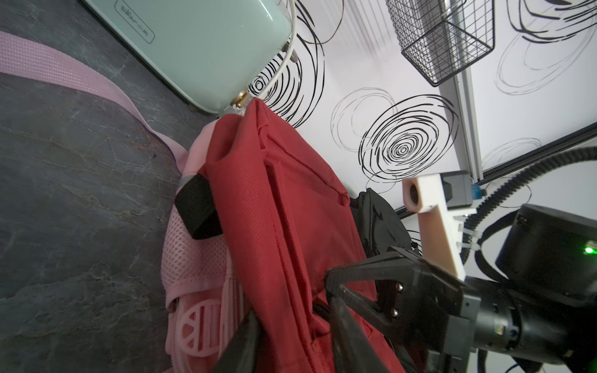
Along the viewing direction, how far away is pixel (464, 319) in inches?
5.8 inches
Along the viewing direction, how far away is pixel (229, 347) in inches?
2.6 inches
Along the viewing direction, how far away is pixel (384, 310) in inches?
7.4 inches
Along the viewing direction, how far away is pixel (362, 28) in inches?
18.0 inches
Along the viewing direction, how far away is pixel (453, 37) in inches?
16.5 inches
Along the viewing direction, how far away is pixel (111, 195) in inches?
6.6 inches
Report the depth value at pixel (104, 125). Use inches.
7.4 inches
If you measured straight from pixel (111, 195) to pixel (104, 125) with a ruler, what would you get in inches?
2.6 inches
